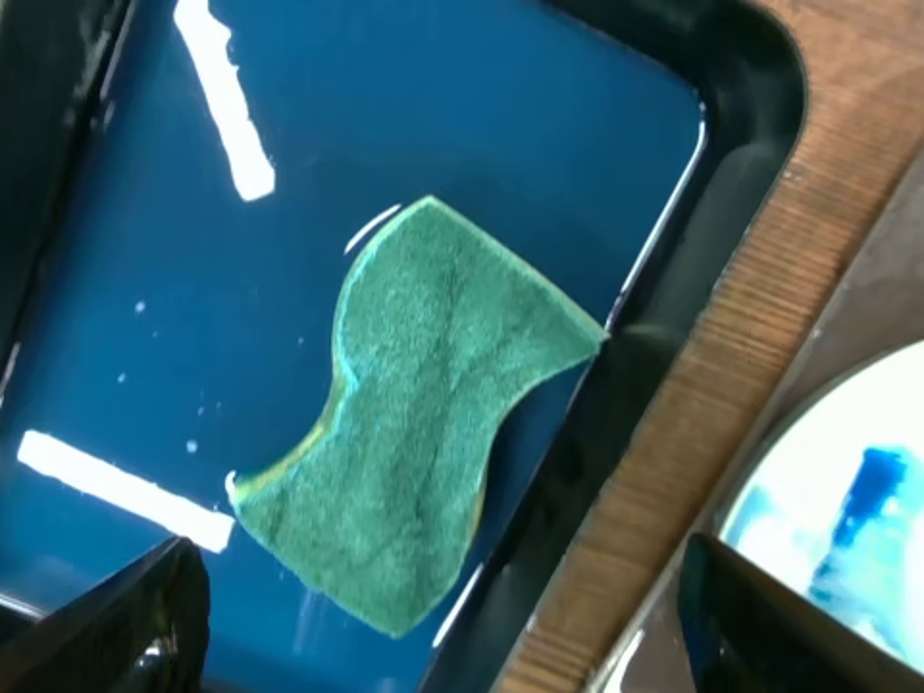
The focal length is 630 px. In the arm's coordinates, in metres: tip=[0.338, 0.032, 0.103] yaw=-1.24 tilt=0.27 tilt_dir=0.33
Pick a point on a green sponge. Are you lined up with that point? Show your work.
Green sponge: pixel (414, 412)
Going straight down, the gripper lands at: (442, 415)
Offset right in the image ≈ -0.008 m
Offset up in the image ≈ 0.002 m
Image right, in the arm's axes = (cos(yaw), sin(yaw)) = (cos(-1.24), sin(-1.24)) = (0.325, -0.946)
Image up, in the arm's axes = (-sin(yaw), cos(yaw)) = (0.946, 0.325)
Move = offset right × image right + offset up × image up = -0.008 × (0.325, -0.946) + 0.002 × (0.946, 0.325) = (-0.001, 0.008) m
Goal = tip + move = (0.338, 0.032) + (-0.001, 0.008) = (0.337, 0.040) m
Length of the move = √((-0.001)² + 0.008²) = 0.008 m
Lined up (within 0.02 m)? 0.008 < 0.02, so yes
